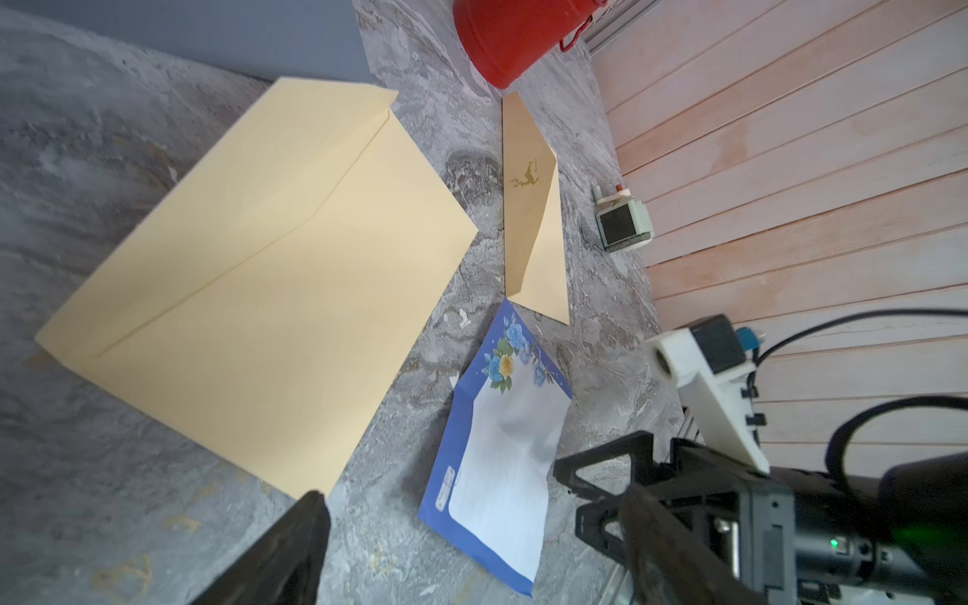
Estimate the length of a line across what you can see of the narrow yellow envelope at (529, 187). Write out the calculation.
Real size ≈ 19.9 cm
Edges: (524, 102), (538, 312)
Apparent size = √((538 - 524)² + (312 - 102)²) = 210 px
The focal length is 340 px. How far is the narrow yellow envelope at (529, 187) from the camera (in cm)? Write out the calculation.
Distance from the camera = focal length · real size / apparent size = 340 · 19.9 / 210 = 32.2 cm
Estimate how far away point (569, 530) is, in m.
0.298
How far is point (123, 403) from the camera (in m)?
0.123
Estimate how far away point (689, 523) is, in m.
0.176
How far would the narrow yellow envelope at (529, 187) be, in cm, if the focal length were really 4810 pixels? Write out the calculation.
Distance from the camera = focal length · real size / apparent size = 4810 · 19.9 / 210 = 455.8 cm
